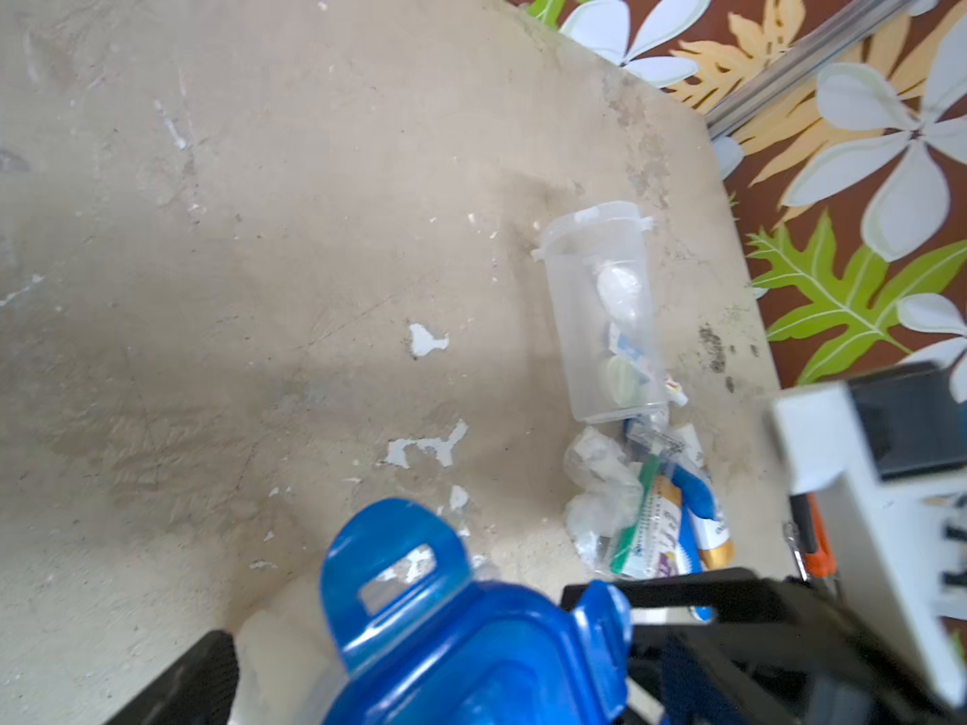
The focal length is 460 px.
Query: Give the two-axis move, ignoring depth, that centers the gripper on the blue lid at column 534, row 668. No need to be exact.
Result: Right by 20 mm and down by 21 mm
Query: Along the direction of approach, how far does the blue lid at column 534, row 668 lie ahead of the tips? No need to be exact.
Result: About 12 mm
